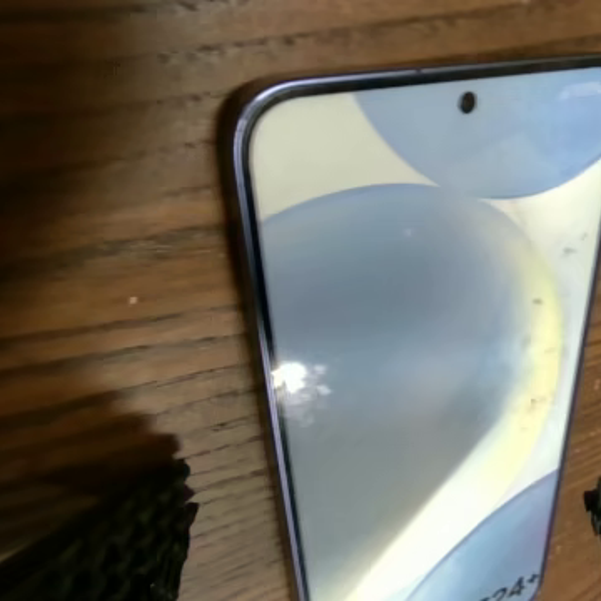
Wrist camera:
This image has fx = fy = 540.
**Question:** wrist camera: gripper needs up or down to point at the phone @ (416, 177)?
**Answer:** Up from the camera's view.

